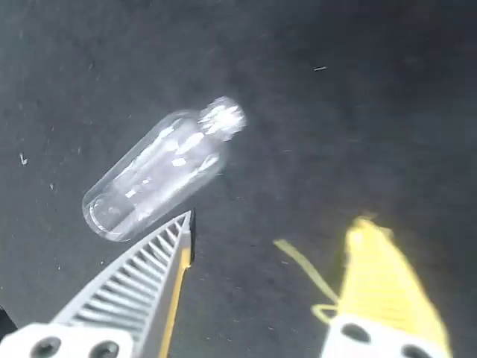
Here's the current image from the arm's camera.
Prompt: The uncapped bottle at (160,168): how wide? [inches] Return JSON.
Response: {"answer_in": 2.0}

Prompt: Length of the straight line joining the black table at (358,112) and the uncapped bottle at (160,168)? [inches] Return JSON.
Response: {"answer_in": 5.1}

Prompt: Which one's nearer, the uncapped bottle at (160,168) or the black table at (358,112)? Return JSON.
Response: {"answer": "black table"}

